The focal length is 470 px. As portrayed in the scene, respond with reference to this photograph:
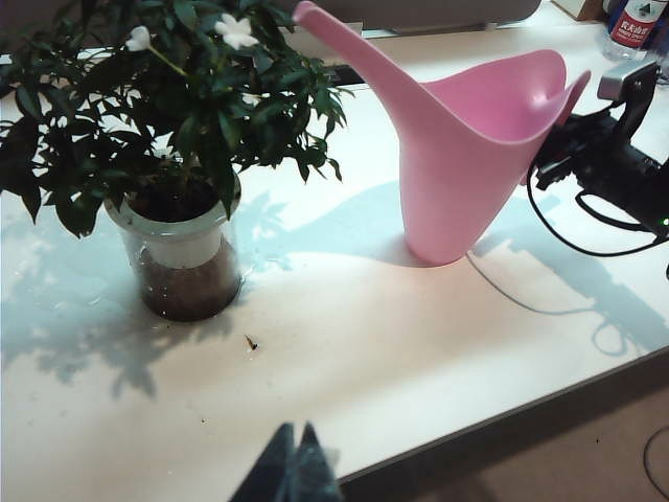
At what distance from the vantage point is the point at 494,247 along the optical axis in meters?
0.604

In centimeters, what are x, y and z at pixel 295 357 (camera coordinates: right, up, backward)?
(-4.8, -10.4, -47.1)

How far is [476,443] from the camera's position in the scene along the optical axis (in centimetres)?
111.0

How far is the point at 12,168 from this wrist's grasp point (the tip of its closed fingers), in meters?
0.309

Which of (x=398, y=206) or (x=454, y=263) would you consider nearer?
(x=454, y=263)

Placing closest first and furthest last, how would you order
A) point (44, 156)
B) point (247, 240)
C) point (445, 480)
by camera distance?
point (44, 156) < point (247, 240) < point (445, 480)

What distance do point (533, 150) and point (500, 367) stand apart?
22.1 centimetres

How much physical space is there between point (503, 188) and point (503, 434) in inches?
33.86

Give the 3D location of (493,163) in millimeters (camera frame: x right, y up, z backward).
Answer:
(136, 80, -430)

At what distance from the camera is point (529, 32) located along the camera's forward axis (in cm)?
102.9

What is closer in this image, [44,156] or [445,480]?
[44,156]

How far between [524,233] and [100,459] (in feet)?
1.748

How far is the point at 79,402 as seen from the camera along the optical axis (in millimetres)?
417

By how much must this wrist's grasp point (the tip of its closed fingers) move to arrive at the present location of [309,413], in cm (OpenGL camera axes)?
(-2.2, -11.0, -34.2)

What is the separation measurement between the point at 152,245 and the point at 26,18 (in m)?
0.524

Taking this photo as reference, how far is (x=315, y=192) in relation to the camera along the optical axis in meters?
0.625

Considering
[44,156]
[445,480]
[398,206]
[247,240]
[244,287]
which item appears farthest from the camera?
[445,480]

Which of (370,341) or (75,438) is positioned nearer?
(75,438)

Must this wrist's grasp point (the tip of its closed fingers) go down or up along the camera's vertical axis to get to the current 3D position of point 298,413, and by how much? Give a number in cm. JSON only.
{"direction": "down", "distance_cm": 11.0}

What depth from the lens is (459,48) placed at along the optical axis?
3.091ft

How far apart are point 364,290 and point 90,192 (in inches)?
11.97

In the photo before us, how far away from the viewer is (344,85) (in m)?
0.802

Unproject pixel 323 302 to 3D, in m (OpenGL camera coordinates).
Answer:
(-0.022, -0.055, -0.516)

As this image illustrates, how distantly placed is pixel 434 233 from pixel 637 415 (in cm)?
103.9

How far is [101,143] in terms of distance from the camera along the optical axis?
1.048ft

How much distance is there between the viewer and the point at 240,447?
41.1 centimetres

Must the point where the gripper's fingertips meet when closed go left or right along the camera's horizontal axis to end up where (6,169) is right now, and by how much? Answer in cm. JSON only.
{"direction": "left", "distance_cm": 20.8}
